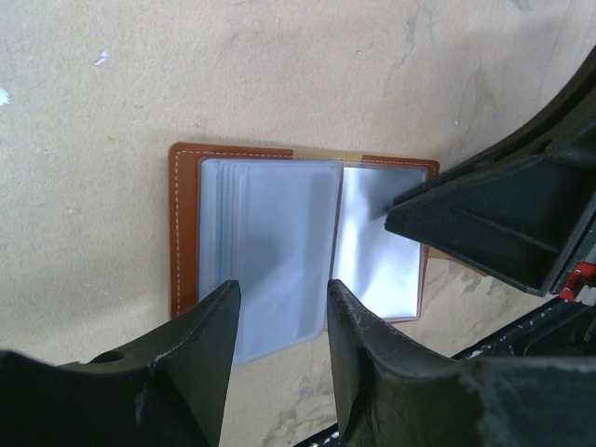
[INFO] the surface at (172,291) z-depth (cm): 17.2
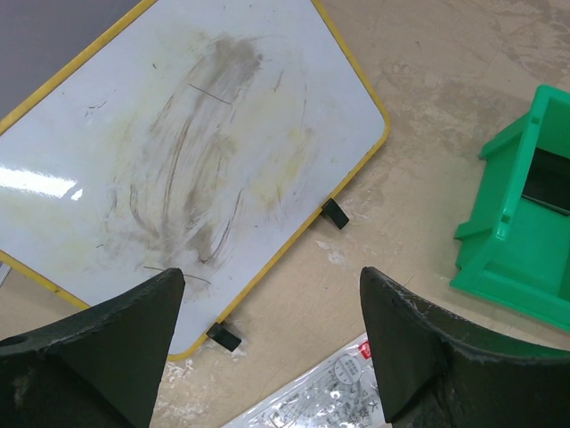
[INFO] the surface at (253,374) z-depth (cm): 31.7
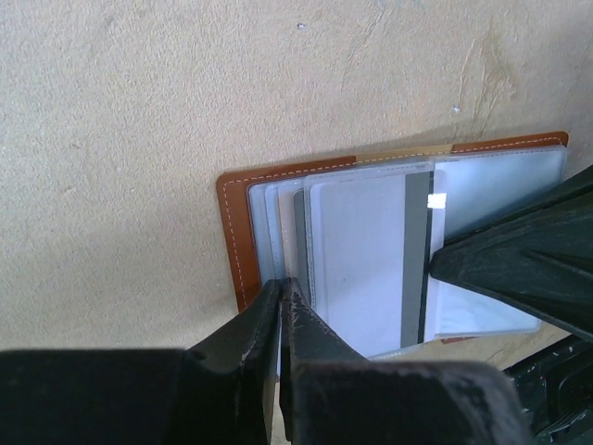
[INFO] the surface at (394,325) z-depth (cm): 16.5
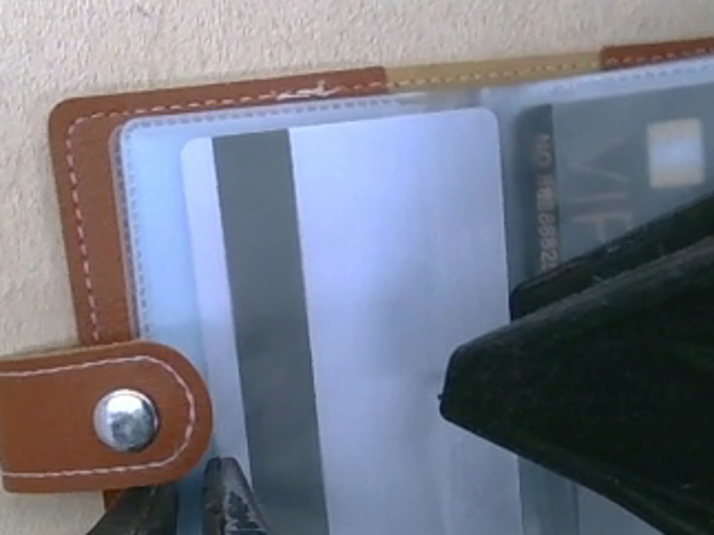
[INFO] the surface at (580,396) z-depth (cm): 12.5
